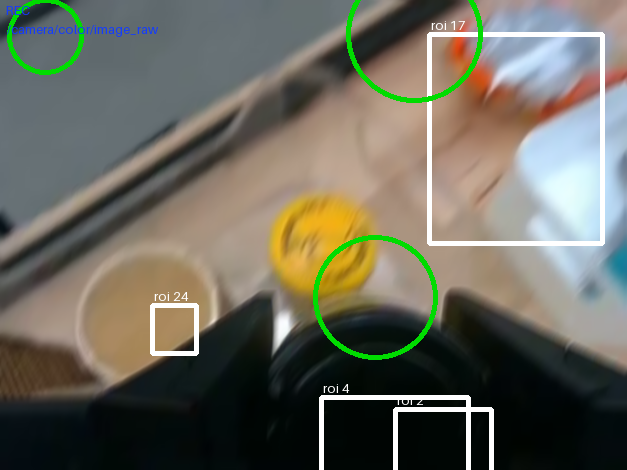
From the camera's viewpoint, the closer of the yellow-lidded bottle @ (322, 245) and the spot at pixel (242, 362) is the spot at pixel (242, 362).
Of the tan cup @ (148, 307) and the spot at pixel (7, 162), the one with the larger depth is the spot at pixel (7, 162).
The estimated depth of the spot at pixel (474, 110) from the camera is 35.1 centimeters.
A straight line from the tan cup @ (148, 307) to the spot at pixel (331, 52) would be 26.7 centimeters long.
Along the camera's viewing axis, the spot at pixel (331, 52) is 35.4 centimeters out.
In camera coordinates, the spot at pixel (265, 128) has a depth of 33.3 centimeters.
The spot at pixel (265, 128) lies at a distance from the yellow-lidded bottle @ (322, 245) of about 17.3 centimeters.
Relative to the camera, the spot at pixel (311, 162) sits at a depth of 33.4 centimeters.
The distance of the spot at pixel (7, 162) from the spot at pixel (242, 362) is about 162.7 centimeters.
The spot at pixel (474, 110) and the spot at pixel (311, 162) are 14.6 centimeters apart.
